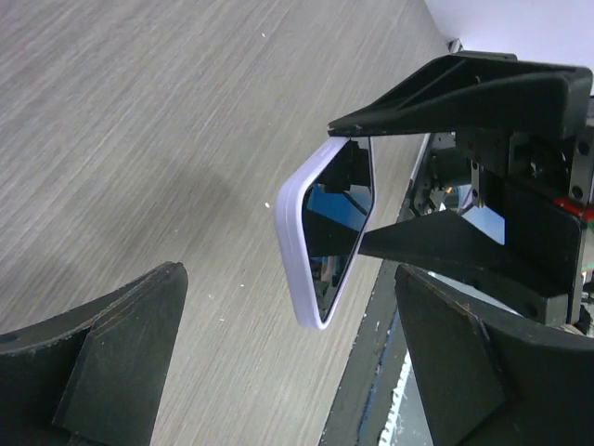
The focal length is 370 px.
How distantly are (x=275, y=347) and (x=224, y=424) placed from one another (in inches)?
3.06

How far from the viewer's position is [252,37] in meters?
0.356

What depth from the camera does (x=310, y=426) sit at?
36.8cm

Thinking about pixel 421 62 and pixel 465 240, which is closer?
pixel 465 240

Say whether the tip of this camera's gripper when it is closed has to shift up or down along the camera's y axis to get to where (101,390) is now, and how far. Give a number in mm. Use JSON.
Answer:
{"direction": "down", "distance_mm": 20}

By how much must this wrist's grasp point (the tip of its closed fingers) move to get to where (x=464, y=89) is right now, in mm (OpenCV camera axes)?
(77, -78, 10)

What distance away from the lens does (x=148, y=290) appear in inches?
4.33

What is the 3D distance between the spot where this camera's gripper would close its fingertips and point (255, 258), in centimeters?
19.2

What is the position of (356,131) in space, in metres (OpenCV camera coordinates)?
(0.032, -0.050, 0.197)

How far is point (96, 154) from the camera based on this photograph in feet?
0.827

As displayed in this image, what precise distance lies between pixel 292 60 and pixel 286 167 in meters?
0.120

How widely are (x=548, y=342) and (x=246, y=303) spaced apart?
11.05 inches

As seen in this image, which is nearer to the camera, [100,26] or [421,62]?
[100,26]

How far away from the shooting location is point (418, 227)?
24.1 cm

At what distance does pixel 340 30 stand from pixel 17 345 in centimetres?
48.1

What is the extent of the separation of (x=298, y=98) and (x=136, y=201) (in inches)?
8.27

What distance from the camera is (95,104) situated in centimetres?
25.4

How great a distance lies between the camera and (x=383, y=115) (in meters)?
0.190

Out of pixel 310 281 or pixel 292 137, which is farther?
pixel 292 137

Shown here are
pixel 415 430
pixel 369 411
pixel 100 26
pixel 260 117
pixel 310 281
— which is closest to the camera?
pixel 310 281

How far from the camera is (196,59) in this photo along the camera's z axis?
31.1 cm

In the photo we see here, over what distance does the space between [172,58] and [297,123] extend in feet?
0.462

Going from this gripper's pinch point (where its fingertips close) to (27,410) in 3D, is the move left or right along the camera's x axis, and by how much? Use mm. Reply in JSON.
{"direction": "left", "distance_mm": 42}

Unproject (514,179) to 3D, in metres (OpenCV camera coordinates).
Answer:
(0.113, -0.023, 0.188)

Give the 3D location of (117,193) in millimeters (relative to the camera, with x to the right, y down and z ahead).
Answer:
(-129, -22, 260)

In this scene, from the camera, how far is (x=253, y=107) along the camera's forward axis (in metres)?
0.351

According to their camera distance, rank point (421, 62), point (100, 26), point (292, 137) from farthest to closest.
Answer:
point (421, 62)
point (292, 137)
point (100, 26)
